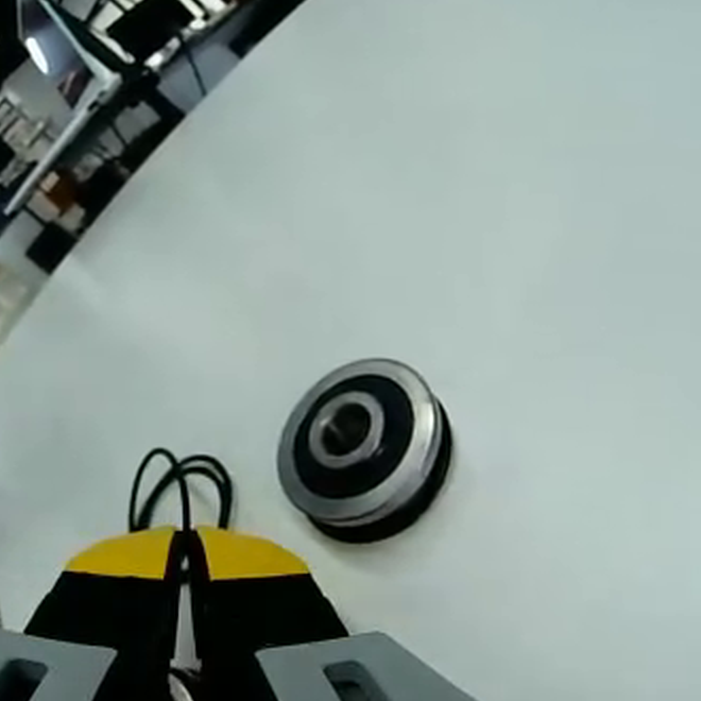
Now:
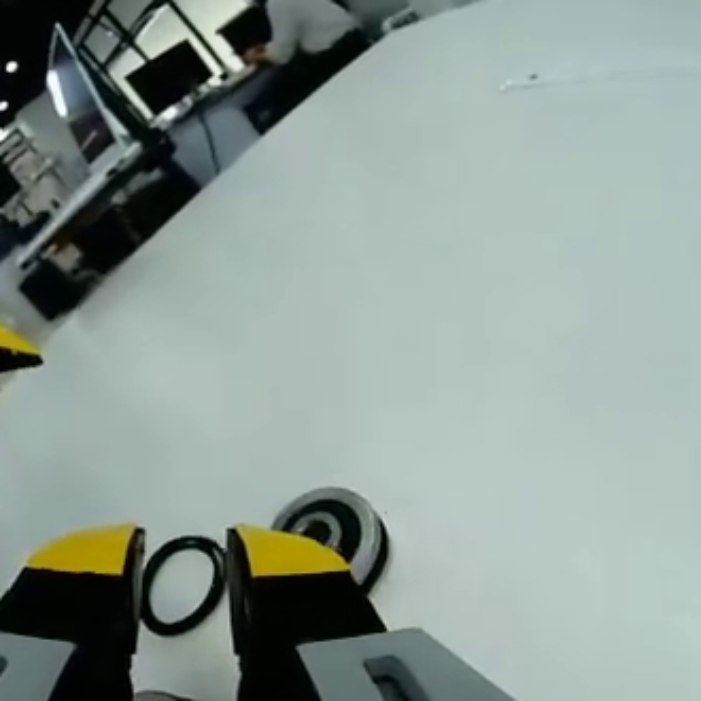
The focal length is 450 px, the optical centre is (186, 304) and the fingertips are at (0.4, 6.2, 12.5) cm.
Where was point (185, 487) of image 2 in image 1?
[192, 420]
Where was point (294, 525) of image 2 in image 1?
[317, 415]
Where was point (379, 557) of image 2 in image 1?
[442, 453]
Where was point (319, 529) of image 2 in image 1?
[353, 418]
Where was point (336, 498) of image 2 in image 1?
[376, 372]
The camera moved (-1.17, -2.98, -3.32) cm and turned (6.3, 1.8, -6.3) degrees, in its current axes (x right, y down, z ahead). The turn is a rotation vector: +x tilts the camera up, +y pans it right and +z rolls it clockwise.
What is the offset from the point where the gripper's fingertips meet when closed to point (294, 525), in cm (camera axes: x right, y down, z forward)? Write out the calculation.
Match in image 1: (317, 415)
Lens distortion: too large to triangulate
Estimated depth ≈ 14.0 cm
Right of the camera ≈ 3.8 cm
Down from the camera ≈ 7.7 cm
Offset = (right, down, depth) - fingertips = (3.8, 7.7, 14.0) - (0.4, 6.2, 12.5) = (3.4, 1.5, 1.5) cm
Between the fingers? maybe
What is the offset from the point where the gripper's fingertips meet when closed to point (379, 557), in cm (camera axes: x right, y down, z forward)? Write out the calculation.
Match in image 1: (442, 453)
Lens distortion: too large to triangulate
Estimated depth ≈ 12.3 cm
Right of the camera ≈ 6.5 cm
Down from the camera ≈ 8.4 cm
Offset = (right, down, depth) - fingertips = (6.5, 8.4, 12.3) - (0.4, 6.2, 12.5) = (6.1, 2.2, -0.2) cm
Between the fingers? no
